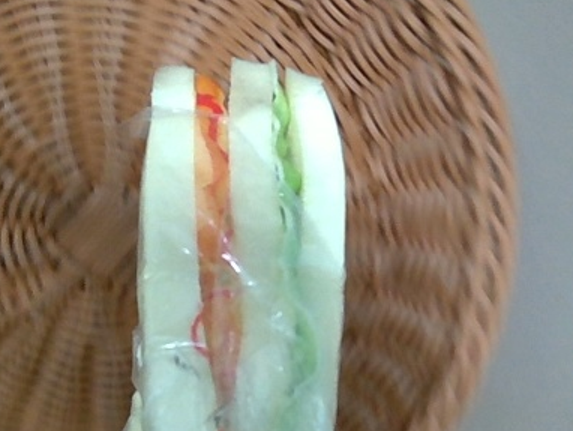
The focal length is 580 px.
Prompt: How far is point (453, 263) beyond point (219, 95) as seen from the camera? Answer in a sentence.
Response: How much farther point (453, 263) is than point (219, 95) from the camera: 7.4cm.

Prompt: Distance of point (104, 198) from the lens? Answer in a sentence.
Response: Point (104, 198) is at a depth of 22.7cm.

Prompt: Let me know the depth of point (254, 150). Answer in a sentence.
Response: In camera coordinates, point (254, 150) has a depth of 12.9cm.

Prompt: In terms of depth, which comes first from the camera: point (426, 359) or point (545, 371)? Answer in a sentence.
Response: Comparing how far point (426, 359) and point (545, 371) are from the camera, the nearer is point (426, 359).

Prompt: Find the distance between point (449, 305) and the camera. Answer in a sentence.
Response: Seen from the camera, point (449, 305) lies at a depth of 21.2cm.

Prompt: Now find how far point (449, 305) is from point (104, 198). Answer in a sentence.
Response: distance from point (104, 198) to point (449, 305) is roughly 13.7cm

